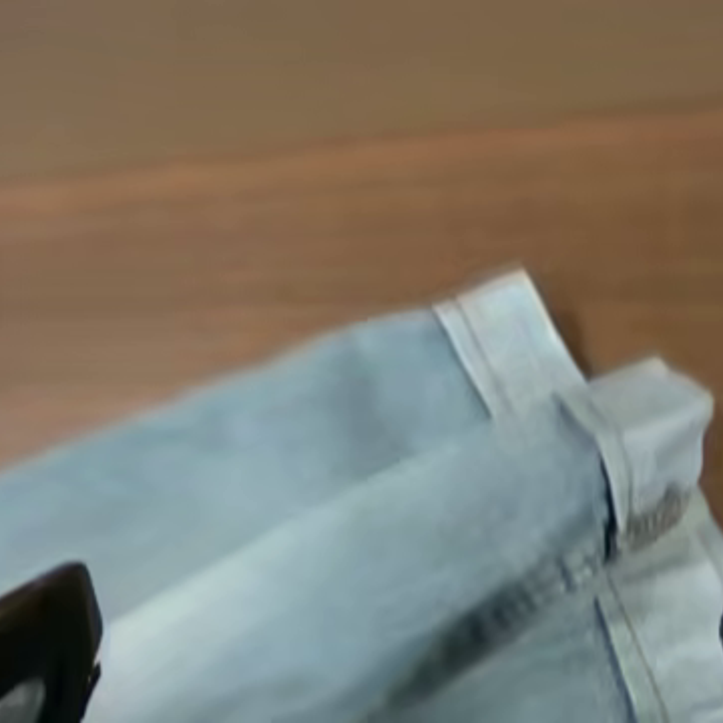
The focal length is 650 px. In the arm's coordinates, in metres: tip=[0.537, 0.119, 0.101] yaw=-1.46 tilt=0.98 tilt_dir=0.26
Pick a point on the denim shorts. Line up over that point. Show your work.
Denim shorts: at (394, 535)
Going straight down, the gripper lands at: (504, 670)
Error right in the image ≈ -0.029 m
Error up in the image ≈ 0.035 m
Image right, in the arm's axes = (cos(yaw), sin(yaw)) = (cos(-1.46), sin(-1.46)) = (0.111, -0.994)
Image up, in the arm's axes = (-sin(yaw), cos(yaw)) = (0.994, 0.111)
Move = error right × image right + error up × image up = -0.029 × (0.111, -0.994) + 0.035 × (0.994, 0.111) = (0.032, 0.033) m
Goal = tip + move = (0.537, 0.119) + (0.032, 0.033) = (0.569, 0.152) m
Length of the move = √(0.032² + 0.033²) = 0.046 m
Lined up to begin with (within 0.02 m)? 0.046 ≥ 0.02, so no
